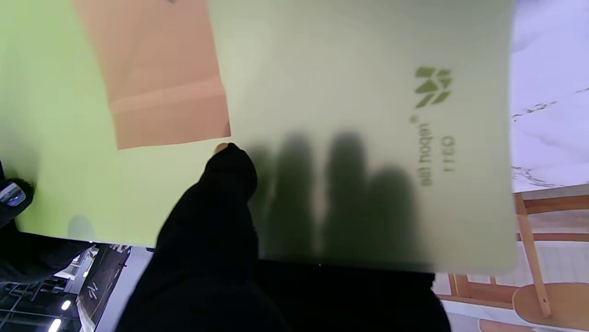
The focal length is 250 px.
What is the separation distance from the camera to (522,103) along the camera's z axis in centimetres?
18.2

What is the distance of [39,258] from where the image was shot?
0.664 feet

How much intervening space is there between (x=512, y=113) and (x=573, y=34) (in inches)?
2.60

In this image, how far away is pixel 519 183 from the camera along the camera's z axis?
271mm

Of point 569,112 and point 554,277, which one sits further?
point 554,277

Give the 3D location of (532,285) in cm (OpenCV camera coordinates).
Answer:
(34.4, 15.4, 34.9)

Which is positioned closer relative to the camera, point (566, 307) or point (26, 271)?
point (26, 271)

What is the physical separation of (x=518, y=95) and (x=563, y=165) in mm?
115

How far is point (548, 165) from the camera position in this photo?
0.234 m

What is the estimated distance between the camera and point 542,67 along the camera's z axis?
155 mm

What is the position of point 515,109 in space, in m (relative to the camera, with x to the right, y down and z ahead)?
(0.172, -0.051, 0.189)

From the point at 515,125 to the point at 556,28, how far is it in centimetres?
8.6

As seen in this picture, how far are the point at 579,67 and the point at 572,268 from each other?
325 mm

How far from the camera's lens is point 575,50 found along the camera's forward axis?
0.466 feet

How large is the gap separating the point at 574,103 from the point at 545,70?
0.043 metres

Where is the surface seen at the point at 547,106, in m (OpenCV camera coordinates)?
(0.188, -0.051, 0.180)

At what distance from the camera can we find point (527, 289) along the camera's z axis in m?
0.351

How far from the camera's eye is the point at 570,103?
0.568 ft

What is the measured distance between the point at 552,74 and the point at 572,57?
0.013 metres

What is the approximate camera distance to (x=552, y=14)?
13.0cm
